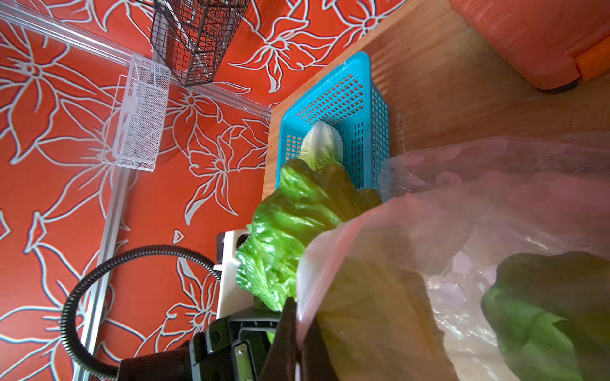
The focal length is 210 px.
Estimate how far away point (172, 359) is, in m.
0.20
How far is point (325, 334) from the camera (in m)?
0.08
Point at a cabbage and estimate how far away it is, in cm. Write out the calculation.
Pixel: (322, 142)
Edge pixels: (306, 134), (340, 164)
Apparent size = sqrt((340 - 306)^2 + (164 - 134)^2) = 45 px
Actual size: about 9.7 cm
Depth = focal length * actual size / apparent size = 210 * 9.7 / 45 = 45.3 cm
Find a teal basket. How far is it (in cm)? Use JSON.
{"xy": [346, 102], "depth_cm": 42.6}
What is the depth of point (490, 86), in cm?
27.4
